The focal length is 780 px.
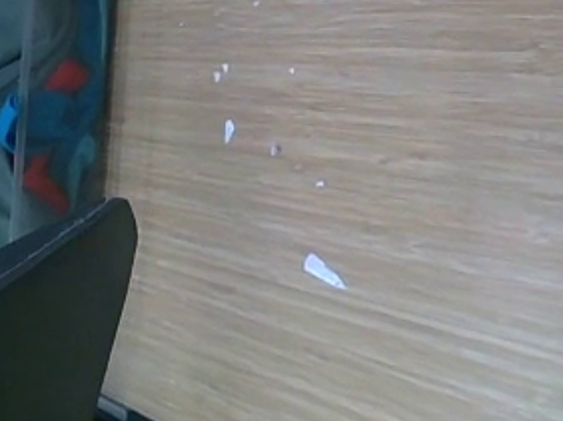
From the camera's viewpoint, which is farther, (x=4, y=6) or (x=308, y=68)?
(x=4, y=6)

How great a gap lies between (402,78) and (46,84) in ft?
0.937

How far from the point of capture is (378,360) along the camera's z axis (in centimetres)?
46.2

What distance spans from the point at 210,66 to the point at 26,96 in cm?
13.1

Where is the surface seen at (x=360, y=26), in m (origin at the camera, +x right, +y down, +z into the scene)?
(0.048, -0.111, 0.462)

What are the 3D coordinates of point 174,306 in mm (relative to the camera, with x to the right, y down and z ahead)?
(-77, 69, 596)

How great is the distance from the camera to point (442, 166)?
42.5 centimetres

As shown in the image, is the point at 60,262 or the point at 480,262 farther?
the point at 480,262

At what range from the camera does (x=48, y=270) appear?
0.384 feet

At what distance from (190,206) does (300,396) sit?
0.160 metres

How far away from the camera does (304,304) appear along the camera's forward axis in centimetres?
50.3

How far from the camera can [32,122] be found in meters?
0.587

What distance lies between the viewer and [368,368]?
46.8 centimetres

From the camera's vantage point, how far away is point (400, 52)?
44.2 centimetres

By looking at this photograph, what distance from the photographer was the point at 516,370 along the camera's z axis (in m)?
0.399

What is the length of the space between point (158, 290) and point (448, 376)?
0.258 m

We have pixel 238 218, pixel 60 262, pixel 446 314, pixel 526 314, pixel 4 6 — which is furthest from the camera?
pixel 4 6

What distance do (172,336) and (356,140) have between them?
224 mm

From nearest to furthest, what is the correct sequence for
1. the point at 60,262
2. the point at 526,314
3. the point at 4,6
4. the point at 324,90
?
1. the point at 60,262
2. the point at 526,314
3. the point at 324,90
4. the point at 4,6

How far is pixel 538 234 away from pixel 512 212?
18 millimetres

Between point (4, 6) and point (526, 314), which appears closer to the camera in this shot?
point (526, 314)

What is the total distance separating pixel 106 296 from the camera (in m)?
0.142

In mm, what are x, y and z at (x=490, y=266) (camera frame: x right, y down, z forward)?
(110, 29, 406)
